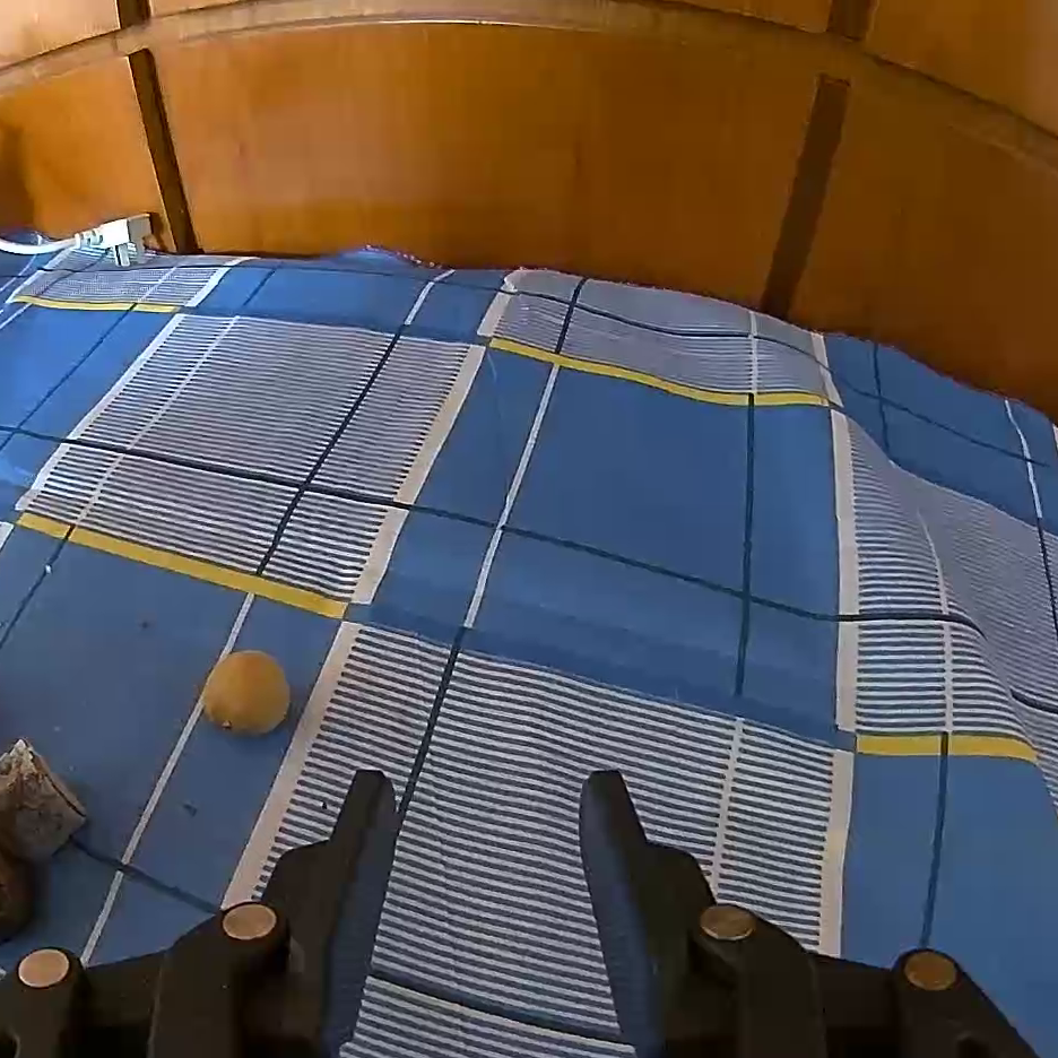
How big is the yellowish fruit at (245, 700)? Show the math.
Actual span ~ 2.6 cm
Endpoints: (245, 650), (245, 734)
Span in pixels = 734 - 650 = 84 px
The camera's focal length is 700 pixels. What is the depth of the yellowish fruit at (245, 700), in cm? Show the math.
Distance = focal length * actual span / span in pixels = 700 * 2.6 / 84 = 21.7 cm
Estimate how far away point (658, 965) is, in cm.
7.1
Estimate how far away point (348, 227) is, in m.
0.38
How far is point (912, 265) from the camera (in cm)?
29.9
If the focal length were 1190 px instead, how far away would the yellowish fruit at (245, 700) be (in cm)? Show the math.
Distance = focal length * actual span / span in pixels = 1190 * 2.6 / 84 = 36.8 cm
